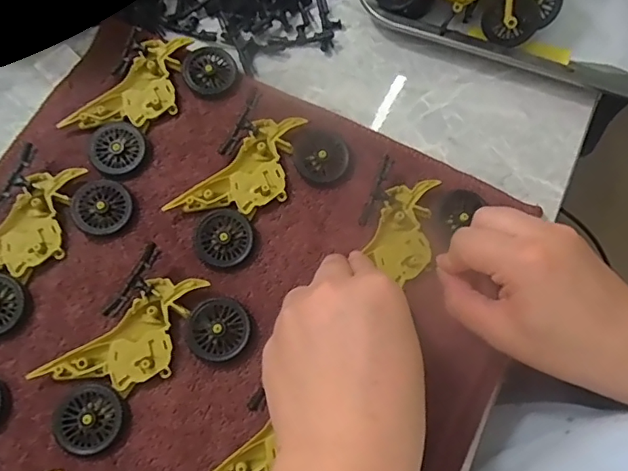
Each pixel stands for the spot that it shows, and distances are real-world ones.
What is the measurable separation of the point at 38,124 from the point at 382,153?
0.24m

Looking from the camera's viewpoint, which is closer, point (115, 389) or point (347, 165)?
point (115, 389)

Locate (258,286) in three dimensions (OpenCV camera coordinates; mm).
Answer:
(-34, 32, 321)

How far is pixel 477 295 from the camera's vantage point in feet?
0.94

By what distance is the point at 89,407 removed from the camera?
0.29 meters

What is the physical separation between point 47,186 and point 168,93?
0.10m

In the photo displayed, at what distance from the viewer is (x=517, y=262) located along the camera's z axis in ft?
0.83

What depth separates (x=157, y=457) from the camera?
11.25 inches

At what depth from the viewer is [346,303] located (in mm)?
226

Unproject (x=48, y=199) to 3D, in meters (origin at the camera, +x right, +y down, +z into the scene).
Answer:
(-0.169, -0.023, 0.329)

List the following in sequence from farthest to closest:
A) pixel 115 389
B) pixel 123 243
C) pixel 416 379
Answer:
pixel 123 243 → pixel 115 389 → pixel 416 379

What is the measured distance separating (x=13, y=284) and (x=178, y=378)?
0.12 metres

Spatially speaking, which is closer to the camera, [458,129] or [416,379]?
[416,379]

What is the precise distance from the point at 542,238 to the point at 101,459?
26.3 cm

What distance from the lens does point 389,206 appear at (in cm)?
33.0

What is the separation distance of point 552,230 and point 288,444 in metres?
0.17

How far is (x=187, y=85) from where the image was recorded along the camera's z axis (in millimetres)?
365

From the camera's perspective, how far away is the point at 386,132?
0.36 m

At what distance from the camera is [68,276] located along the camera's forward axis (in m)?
0.32

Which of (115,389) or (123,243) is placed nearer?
(115,389)

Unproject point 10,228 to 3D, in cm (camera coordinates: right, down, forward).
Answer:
(-18.9, -0.4, 32.2)

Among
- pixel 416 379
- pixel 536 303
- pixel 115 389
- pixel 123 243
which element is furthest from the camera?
pixel 123 243

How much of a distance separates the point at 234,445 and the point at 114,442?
0.218ft
